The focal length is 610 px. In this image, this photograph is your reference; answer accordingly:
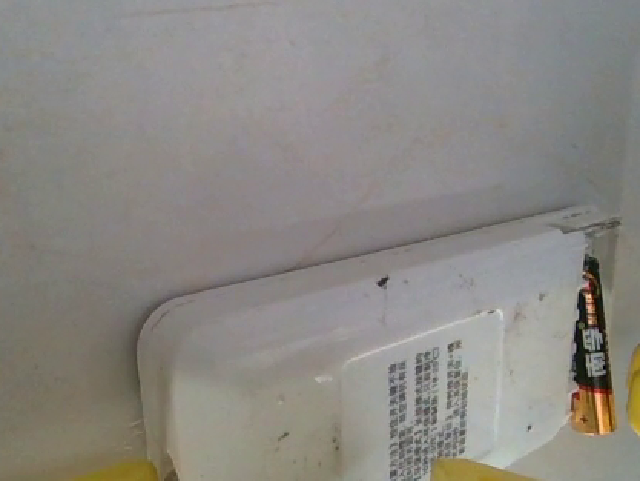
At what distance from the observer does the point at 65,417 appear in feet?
0.279

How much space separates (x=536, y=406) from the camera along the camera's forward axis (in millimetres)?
131

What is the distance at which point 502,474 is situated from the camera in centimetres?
8.4

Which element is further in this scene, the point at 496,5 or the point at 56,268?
the point at 496,5

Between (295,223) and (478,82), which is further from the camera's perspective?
(478,82)

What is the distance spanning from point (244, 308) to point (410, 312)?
30 millimetres

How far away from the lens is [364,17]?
0.110 metres

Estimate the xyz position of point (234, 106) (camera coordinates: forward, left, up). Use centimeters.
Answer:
(9.6, 1.4, 2.1)

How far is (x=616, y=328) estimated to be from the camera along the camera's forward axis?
187 millimetres

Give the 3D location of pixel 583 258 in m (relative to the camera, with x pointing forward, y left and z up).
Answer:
(0.141, -0.060, -0.004)

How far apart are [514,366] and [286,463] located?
57 millimetres

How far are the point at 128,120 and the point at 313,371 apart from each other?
45mm

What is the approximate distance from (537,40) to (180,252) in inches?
3.90

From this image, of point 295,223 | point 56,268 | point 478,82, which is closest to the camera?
point 56,268

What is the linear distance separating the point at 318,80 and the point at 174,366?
0.180 ft

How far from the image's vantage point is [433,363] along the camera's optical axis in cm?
10.6

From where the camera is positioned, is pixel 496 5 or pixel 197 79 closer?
pixel 197 79

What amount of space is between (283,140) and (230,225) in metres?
0.017

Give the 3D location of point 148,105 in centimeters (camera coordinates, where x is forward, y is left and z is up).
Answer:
(8.7, 2.5, 2.0)

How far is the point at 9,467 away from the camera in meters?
0.081

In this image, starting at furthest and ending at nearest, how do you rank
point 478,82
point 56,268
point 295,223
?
1. point 478,82
2. point 295,223
3. point 56,268

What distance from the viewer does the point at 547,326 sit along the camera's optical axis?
0.129 meters

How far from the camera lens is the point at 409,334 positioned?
101 mm
